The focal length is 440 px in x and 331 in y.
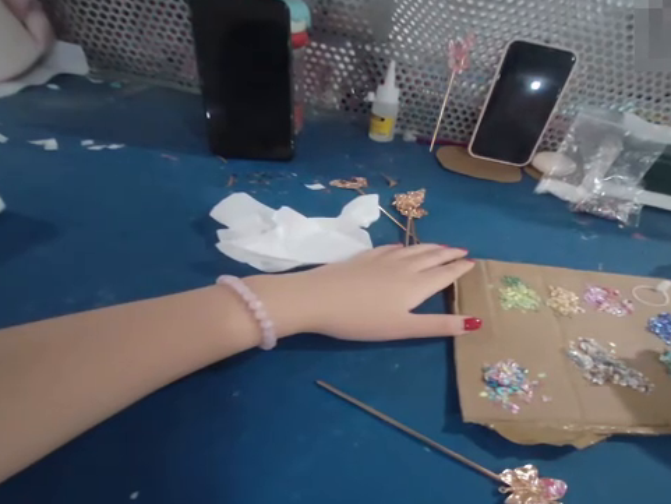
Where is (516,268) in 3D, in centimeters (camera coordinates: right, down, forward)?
(14.5, 1.6, 33.3)

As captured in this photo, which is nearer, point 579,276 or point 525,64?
point 579,276

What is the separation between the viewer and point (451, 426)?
0.21 metres

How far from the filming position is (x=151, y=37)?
1.947 feet

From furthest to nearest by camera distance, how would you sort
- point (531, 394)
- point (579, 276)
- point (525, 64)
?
point (525, 64), point (579, 276), point (531, 394)

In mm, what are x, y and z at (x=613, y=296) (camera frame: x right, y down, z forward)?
(215, 44, 304)

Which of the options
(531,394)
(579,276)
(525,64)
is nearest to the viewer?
(531,394)

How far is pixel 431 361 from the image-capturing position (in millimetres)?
250

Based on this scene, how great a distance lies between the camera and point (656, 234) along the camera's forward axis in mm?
412

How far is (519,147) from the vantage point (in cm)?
49.8

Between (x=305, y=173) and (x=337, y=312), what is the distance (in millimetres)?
255

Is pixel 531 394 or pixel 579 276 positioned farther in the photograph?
pixel 579 276

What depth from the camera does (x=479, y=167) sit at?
20.17 inches

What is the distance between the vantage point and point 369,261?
299mm

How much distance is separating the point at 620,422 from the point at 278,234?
264 mm

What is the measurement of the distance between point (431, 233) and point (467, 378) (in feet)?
0.61

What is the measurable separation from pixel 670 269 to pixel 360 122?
449mm

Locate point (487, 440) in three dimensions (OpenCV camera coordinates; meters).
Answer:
(0.078, 0.131, 0.203)

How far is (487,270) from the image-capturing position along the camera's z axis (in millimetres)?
328

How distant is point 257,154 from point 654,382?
43.4 centimetres

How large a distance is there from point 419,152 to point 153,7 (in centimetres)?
33.4

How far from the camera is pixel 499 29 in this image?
4.088 ft
